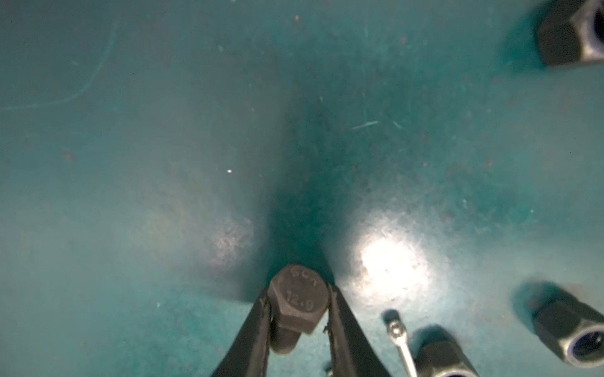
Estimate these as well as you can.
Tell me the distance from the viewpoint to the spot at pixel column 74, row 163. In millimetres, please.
Somewhere near 86 mm.
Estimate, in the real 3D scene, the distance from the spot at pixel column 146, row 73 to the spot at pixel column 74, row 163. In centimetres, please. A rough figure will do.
Best guess: 5 cm.
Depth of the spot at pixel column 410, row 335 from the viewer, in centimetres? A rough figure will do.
10 cm from the camera.
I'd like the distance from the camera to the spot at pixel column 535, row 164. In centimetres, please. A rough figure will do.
It's roughly 8 cm from the lens.
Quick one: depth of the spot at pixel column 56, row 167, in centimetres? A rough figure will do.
Roughly 9 cm from the viewpoint.
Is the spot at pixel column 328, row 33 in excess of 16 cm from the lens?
no
